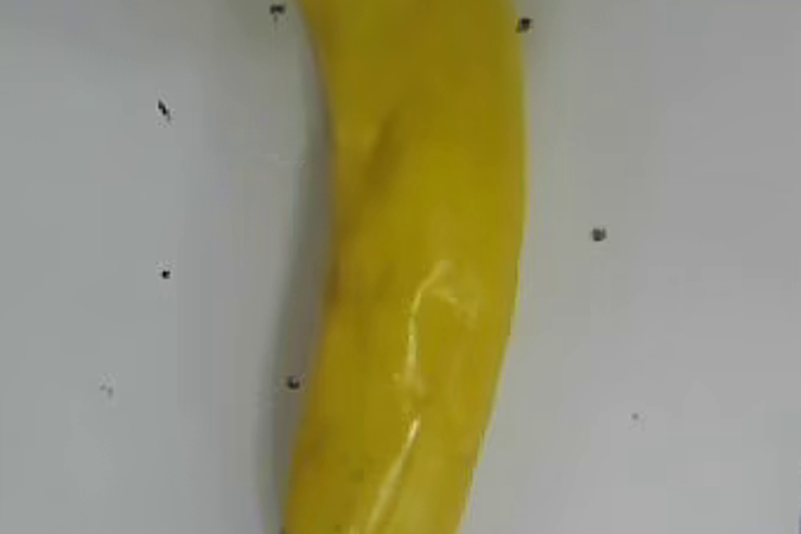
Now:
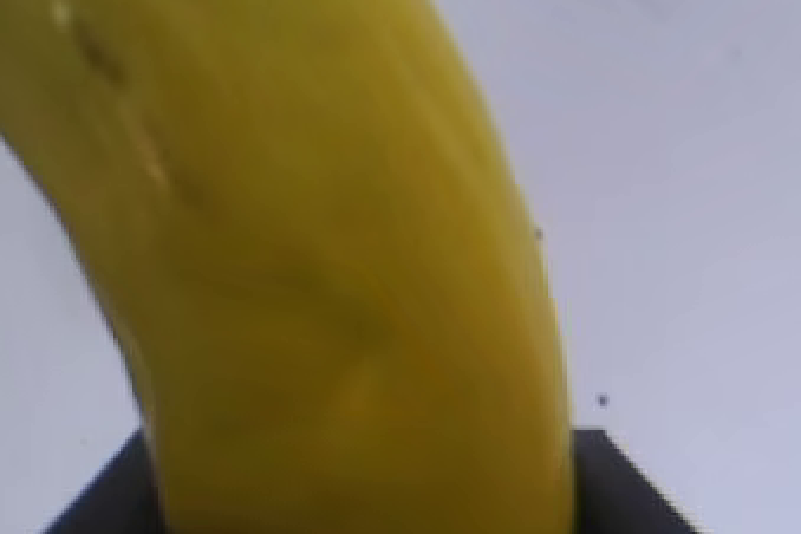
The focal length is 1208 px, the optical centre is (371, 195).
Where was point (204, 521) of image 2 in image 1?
moved
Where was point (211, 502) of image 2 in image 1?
moved
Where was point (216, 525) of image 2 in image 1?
moved
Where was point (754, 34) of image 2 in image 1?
out of view
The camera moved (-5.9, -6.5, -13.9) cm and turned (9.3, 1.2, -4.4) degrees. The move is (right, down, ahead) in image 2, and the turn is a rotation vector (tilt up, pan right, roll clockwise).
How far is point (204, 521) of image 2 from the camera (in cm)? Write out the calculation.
Match in image 1: it moved, so can't triangulate
Depth ≈ 8.6 cm
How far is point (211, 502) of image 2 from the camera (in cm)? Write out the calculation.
Match in image 1: it moved, so can't triangulate
Depth ≈ 8.6 cm
